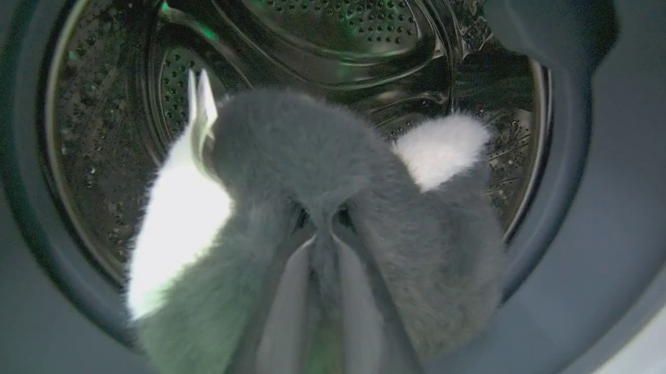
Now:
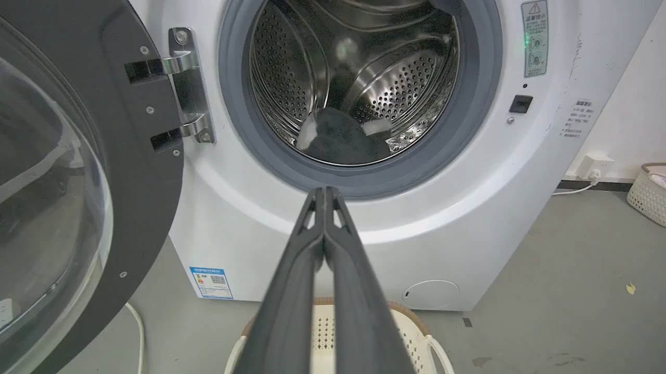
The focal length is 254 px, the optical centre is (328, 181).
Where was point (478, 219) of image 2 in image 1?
out of view
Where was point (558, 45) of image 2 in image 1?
out of view
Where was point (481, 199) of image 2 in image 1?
out of view
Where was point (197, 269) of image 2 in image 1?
out of view
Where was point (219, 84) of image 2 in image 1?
out of view
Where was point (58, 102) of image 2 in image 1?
out of view
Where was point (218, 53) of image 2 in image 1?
out of view
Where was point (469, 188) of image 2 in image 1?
out of view
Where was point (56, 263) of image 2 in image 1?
out of view
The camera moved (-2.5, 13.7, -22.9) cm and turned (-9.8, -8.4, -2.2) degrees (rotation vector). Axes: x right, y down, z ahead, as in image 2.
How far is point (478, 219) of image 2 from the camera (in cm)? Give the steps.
Same point in image 1: out of view, so can't triangulate
Depth ≈ 39.2 cm
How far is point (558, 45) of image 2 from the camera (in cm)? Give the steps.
Same point in image 1: out of view, so can't triangulate
Depth ≈ 26.7 cm
